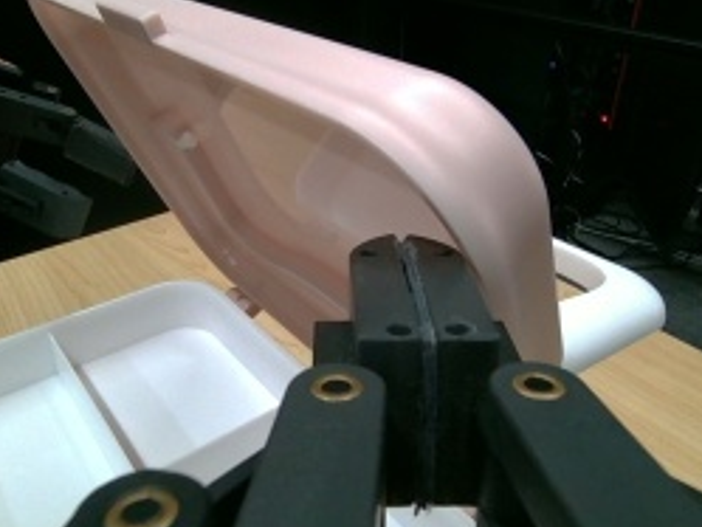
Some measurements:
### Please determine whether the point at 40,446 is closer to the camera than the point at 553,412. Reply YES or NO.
NO

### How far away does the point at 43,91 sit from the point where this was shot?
33.2 centimetres

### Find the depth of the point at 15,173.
27.3 centimetres

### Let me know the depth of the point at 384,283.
9.4 centimetres

